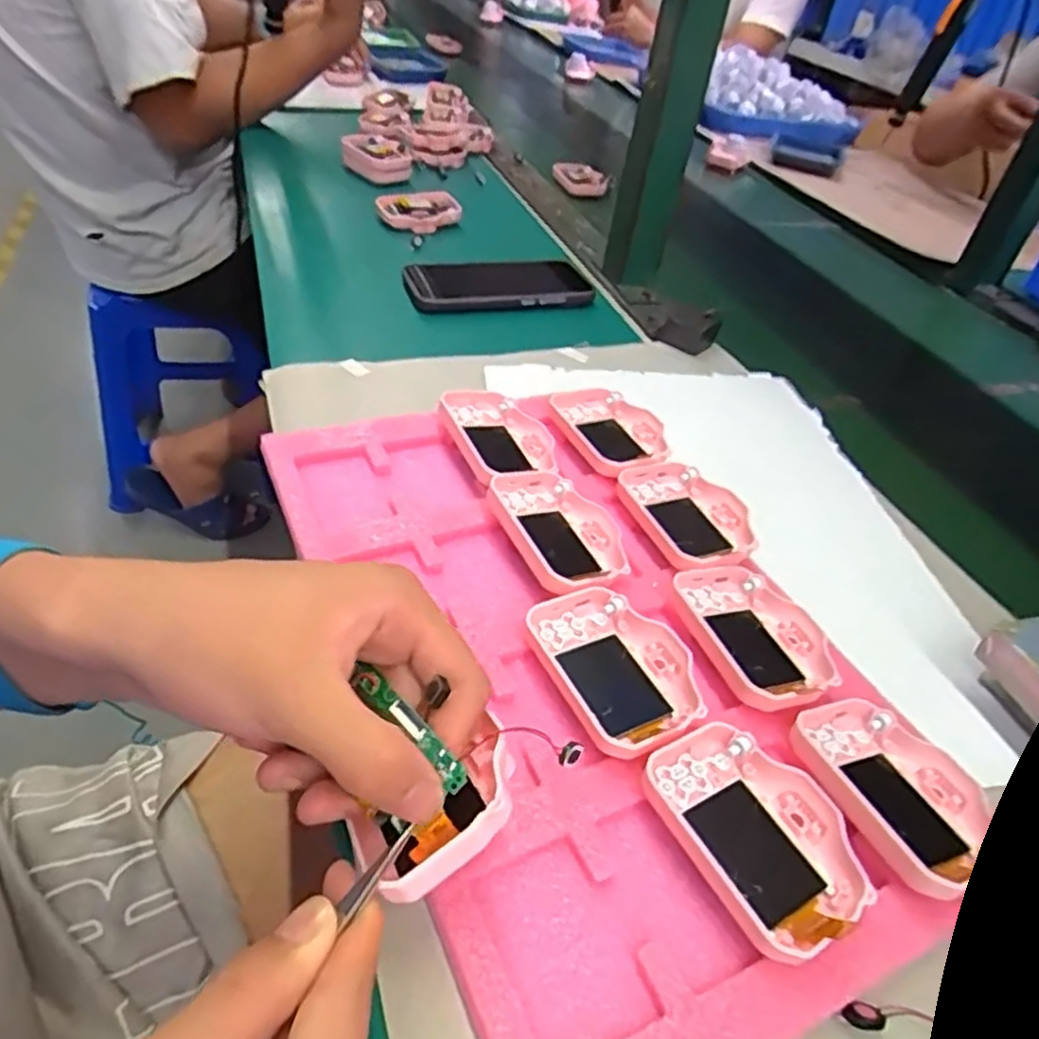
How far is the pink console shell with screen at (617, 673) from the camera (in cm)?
33.2
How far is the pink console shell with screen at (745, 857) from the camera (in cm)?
28.1
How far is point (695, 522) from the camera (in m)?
0.41
